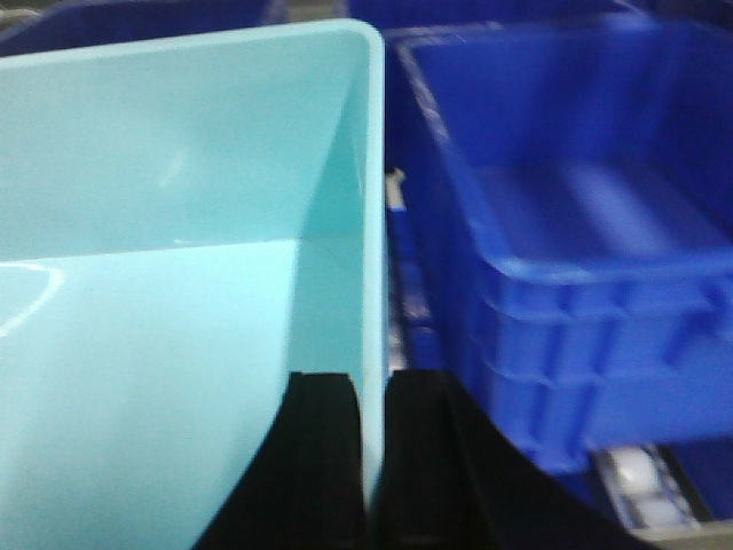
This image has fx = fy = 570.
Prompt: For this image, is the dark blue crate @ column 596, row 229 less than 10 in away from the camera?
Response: nope

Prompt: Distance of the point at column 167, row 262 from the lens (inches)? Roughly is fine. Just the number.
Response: 9

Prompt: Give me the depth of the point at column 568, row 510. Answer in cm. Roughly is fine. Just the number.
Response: 7

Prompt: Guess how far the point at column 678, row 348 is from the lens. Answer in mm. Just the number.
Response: 306

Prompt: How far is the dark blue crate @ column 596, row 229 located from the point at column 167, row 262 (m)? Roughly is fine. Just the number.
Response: 0.47

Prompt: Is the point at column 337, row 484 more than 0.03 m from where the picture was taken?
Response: yep

